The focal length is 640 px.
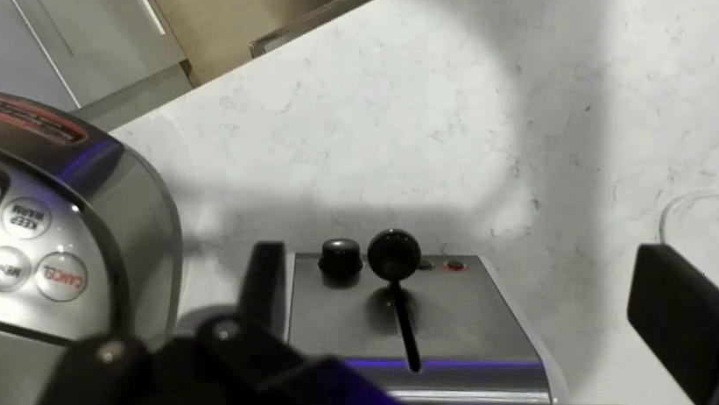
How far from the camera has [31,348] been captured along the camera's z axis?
0.936 feet

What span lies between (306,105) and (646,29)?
239 mm

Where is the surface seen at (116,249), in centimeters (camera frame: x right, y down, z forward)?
(-12.2, 2.4, 32.0)

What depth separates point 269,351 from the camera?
10.9cm

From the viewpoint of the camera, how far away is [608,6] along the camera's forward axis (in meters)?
0.440

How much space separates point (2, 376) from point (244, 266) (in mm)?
211

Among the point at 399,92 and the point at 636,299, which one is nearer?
the point at 636,299

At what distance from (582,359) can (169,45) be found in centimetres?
102.1

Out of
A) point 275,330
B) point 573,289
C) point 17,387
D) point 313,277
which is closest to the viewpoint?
point 275,330

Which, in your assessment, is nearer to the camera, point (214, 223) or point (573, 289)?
point (214, 223)

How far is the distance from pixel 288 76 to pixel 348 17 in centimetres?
5.6

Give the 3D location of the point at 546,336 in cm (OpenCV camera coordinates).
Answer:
(14.7, 10.5, 51.4)

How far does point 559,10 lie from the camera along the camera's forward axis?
43.8 cm

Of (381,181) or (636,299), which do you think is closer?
(636,299)

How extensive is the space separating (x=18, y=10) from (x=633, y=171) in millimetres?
613

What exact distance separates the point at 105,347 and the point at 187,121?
355 mm

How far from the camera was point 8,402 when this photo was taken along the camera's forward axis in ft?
0.932

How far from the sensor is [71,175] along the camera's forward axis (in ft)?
1.058

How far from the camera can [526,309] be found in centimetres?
50.6

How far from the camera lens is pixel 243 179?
0.457m

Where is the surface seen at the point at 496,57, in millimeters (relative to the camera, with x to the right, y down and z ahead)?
(94, -100, 445)

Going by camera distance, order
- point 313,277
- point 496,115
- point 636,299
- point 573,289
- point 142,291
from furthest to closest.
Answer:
point 573,289, point 496,115, point 313,277, point 142,291, point 636,299

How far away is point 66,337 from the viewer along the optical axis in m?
0.294
